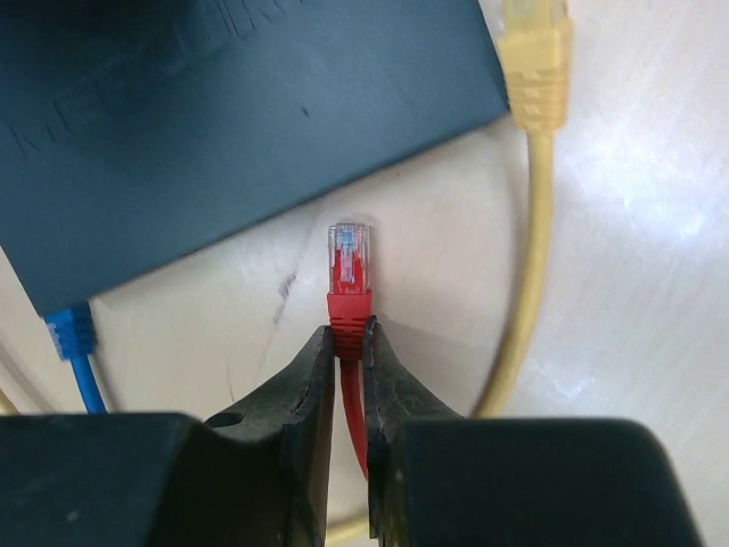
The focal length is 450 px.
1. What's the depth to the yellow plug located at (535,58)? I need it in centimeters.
9.8 cm.
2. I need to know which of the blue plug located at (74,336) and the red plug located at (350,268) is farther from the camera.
The blue plug.
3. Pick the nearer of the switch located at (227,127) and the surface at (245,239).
The switch located at (227,127).
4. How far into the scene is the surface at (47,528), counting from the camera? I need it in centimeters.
3.0 cm.
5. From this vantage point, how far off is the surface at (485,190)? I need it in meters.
0.136 m.
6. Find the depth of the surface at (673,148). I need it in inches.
4.9 in.
